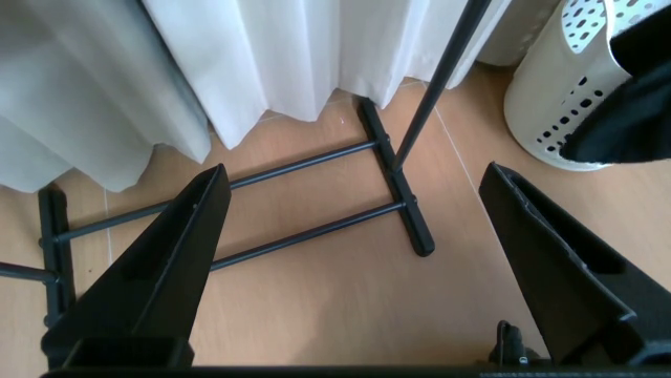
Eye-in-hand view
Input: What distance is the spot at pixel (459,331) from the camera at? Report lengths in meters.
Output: 0.704 meters
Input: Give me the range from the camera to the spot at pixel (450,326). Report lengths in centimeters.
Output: 70.7 centimeters
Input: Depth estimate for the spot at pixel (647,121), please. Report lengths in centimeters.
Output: 54.1 centimeters
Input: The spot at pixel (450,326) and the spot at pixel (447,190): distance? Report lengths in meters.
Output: 0.302 meters
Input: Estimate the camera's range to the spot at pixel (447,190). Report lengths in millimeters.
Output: 815 millimeters
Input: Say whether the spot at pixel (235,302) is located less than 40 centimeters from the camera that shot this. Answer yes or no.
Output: No
